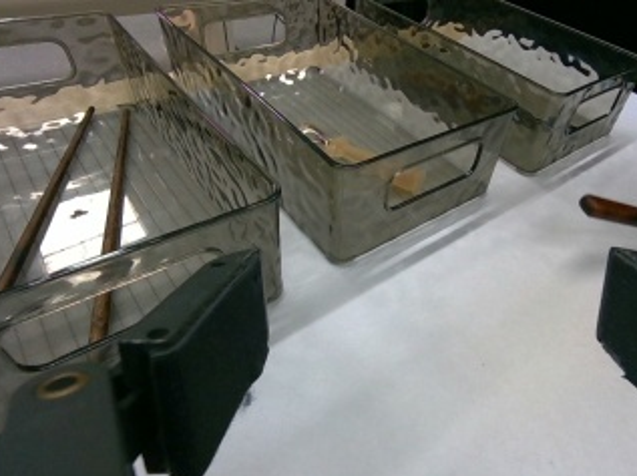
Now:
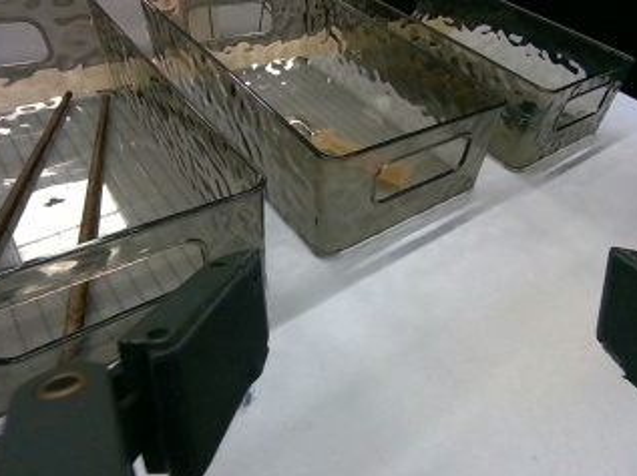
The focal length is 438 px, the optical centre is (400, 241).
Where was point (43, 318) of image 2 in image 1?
[69, 327]
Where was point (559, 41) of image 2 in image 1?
[570, 43]
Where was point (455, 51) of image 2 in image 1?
[465, 57]
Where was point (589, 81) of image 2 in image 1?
[601, 83]
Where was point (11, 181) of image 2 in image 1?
[38, 195]
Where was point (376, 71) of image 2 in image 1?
[388, 79]
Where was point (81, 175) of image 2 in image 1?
[103, 187]
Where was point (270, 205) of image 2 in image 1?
[285, 214]
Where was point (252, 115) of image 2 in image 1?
[266, 125]
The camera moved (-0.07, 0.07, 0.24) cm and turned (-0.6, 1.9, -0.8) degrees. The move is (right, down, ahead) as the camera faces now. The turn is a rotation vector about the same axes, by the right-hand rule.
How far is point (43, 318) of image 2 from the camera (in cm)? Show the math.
Match in image 1: (69, 327)
Lens distortion: small
Corrected for the turn = (69, 327) rotated by (0.6, -1.9, 0.8) degrees = (45, 320)
Shift in x = 45 - 43 = 2 px, too small to triangulate
Estimated depth: about 21.2 cm
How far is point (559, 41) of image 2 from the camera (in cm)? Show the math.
Match in image 1: (570, 43)
Lens distortion: small
Corrected for the turn = (570, 43) rotated by (0.6, -1.9, 0.8) degrees = (557, 42)
Shift in x = 557 - 559 = -2 px, too small to triangulate
Estimated depth: about 45.0 cm
